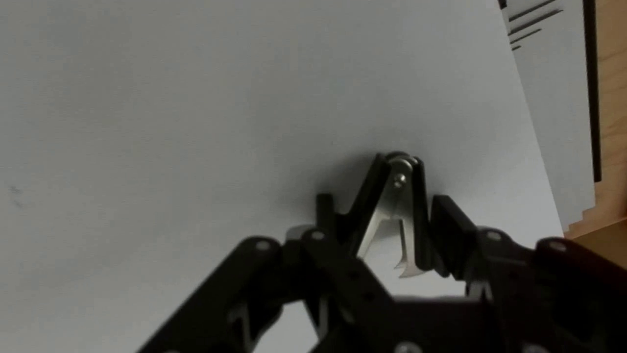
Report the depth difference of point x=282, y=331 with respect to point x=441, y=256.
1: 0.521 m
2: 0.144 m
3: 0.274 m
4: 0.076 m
4
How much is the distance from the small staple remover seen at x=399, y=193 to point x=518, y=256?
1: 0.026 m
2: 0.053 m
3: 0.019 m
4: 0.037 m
2
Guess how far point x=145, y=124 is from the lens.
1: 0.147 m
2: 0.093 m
1
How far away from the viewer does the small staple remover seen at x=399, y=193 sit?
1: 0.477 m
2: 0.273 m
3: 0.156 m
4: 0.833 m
3
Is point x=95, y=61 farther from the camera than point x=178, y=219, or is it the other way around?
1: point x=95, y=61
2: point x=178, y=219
2
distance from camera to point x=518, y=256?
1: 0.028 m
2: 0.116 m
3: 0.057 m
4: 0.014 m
2
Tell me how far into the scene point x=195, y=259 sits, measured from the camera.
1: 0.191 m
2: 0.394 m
1
